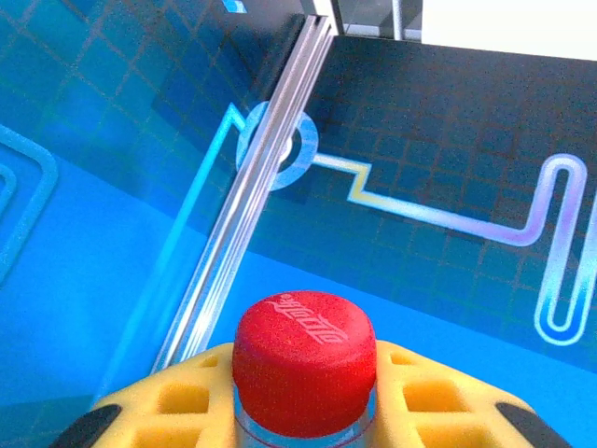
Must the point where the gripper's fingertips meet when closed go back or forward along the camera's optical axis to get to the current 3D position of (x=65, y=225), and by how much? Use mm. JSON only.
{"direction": "forward", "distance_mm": 192}

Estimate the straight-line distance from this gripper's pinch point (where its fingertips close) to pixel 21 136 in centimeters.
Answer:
25.8

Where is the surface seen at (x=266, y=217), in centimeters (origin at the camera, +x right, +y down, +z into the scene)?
(-4.3, -1.3, 47.3)

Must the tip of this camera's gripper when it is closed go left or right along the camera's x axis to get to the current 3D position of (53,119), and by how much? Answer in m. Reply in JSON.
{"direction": "left", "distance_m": 0.176}

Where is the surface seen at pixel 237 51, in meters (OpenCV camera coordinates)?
(-0.070, -0.197, 0.407)

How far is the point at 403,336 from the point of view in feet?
1.27

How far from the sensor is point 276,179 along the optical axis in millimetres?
485

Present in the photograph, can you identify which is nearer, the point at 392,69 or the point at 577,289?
the point at 577,289

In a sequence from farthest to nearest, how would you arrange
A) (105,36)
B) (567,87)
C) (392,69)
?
1. (392,69)
2. (567,87)
3. (105,36)

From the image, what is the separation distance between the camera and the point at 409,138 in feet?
1.47

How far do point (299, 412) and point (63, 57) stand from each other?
29.1 cm

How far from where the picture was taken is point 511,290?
0.37 meters

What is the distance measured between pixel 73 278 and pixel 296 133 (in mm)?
317

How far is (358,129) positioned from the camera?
47.2cm

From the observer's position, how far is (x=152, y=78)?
12.57 inches

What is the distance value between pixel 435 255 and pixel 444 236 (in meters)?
0.02

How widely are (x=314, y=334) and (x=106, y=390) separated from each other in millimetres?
388

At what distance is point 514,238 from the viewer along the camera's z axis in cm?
38.4

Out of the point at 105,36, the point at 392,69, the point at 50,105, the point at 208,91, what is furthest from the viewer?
the point at 392,69

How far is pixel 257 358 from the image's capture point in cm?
6.5

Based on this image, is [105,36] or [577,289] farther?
[577,289]

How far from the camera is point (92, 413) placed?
0.199 ft

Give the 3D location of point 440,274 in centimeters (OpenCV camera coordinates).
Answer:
(15.2, 5.1, 39.4)

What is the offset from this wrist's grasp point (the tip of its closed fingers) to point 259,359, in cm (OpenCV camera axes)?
(-0.9, -1.1, -2.8)

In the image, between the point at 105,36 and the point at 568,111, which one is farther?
the point at 568,111

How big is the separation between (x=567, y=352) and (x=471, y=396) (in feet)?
1.21

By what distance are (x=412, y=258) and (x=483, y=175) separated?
12.4 cm
